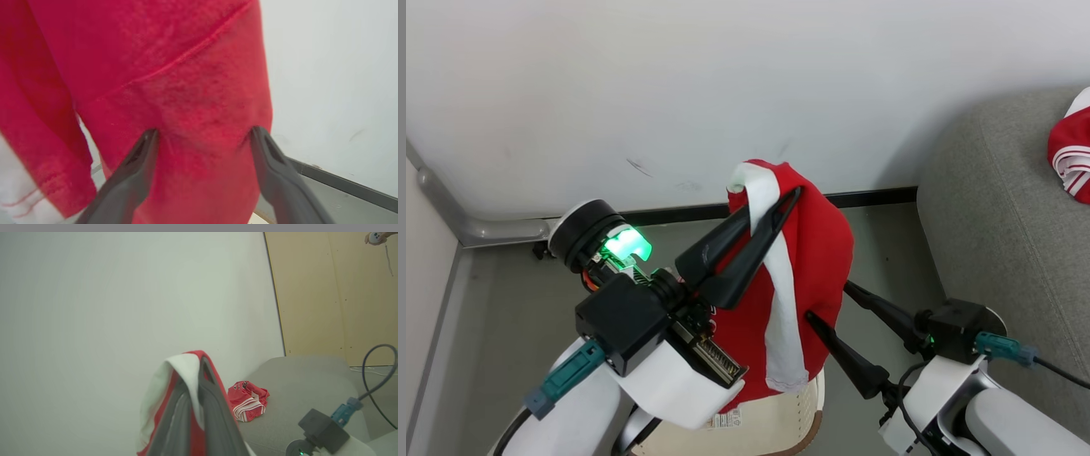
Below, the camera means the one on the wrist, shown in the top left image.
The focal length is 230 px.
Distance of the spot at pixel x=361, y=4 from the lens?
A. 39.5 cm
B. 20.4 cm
A

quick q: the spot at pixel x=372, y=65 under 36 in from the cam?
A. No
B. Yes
B

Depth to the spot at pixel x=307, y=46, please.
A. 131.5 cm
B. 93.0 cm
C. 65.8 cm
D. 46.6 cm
D

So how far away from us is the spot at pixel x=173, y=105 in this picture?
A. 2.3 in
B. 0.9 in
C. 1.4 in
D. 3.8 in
D

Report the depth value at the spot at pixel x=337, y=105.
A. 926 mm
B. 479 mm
B

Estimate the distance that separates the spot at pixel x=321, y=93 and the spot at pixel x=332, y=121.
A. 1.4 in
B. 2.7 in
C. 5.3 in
B

